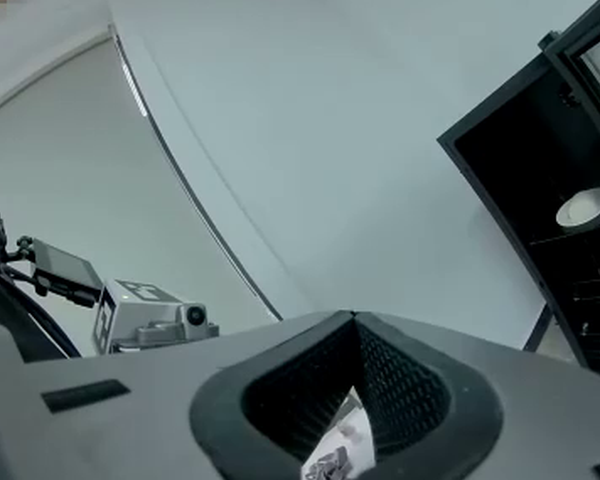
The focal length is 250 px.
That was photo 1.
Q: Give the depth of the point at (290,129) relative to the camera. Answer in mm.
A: 871 mm
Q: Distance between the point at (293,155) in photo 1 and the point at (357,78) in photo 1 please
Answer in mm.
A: 494 mm
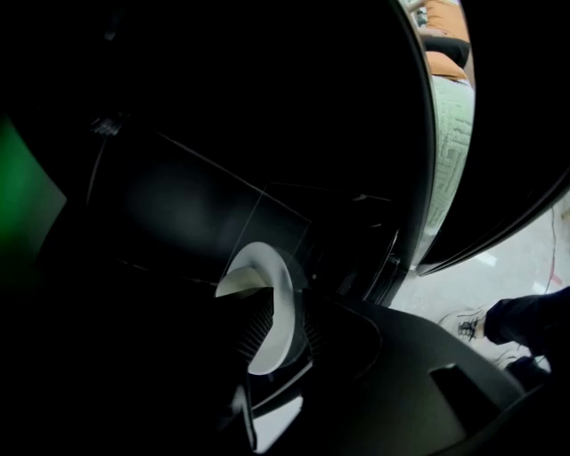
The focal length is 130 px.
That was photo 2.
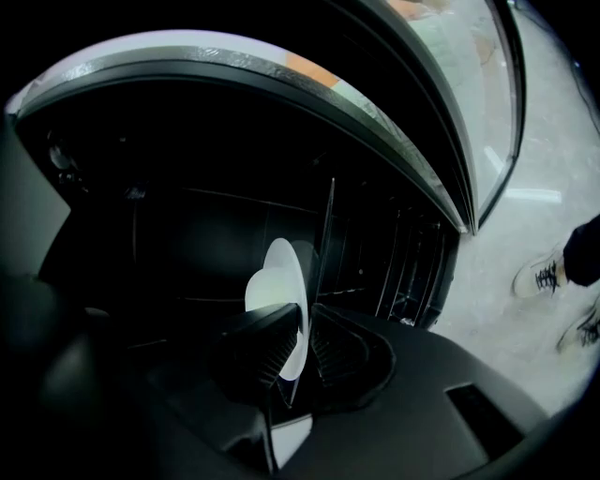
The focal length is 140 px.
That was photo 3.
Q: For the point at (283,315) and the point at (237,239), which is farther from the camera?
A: The point at (237,239)
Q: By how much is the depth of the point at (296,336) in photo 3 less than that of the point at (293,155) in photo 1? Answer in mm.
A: 761 mm
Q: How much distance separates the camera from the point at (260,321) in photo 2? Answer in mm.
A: 86 mm
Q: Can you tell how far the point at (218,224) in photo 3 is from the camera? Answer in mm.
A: 267 mm
